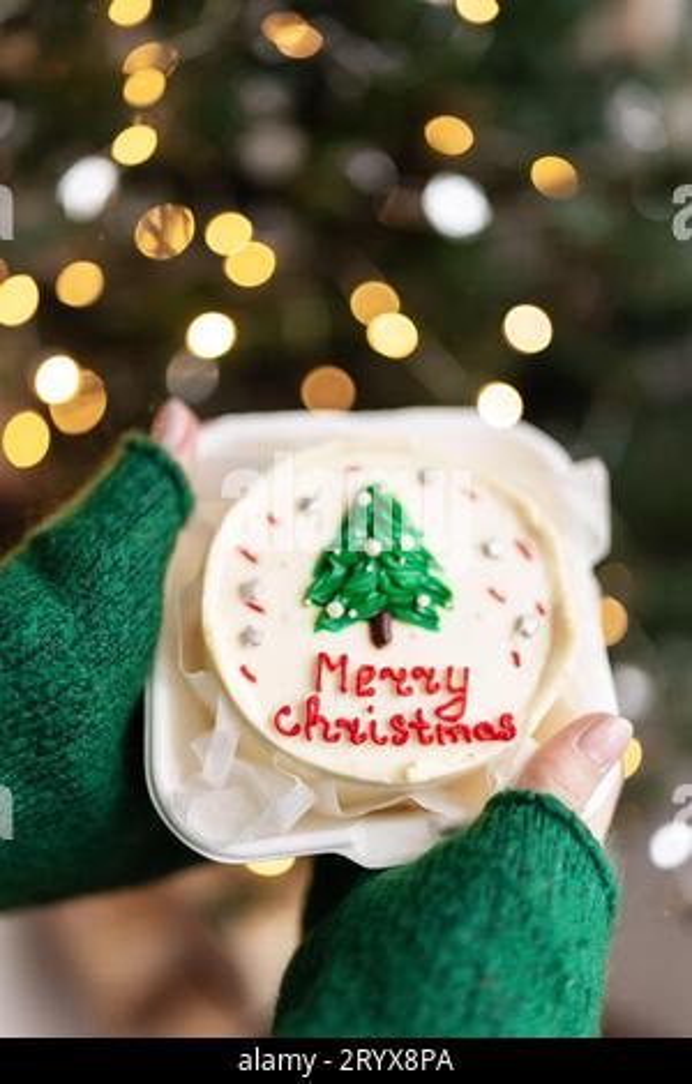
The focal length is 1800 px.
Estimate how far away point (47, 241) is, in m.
0.690
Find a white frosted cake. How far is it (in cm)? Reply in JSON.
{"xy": [388, 612], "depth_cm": 52.3}
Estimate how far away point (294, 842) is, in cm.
50.1
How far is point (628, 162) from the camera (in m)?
0.722
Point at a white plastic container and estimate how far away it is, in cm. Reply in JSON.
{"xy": [474, 450], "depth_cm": 58.4}
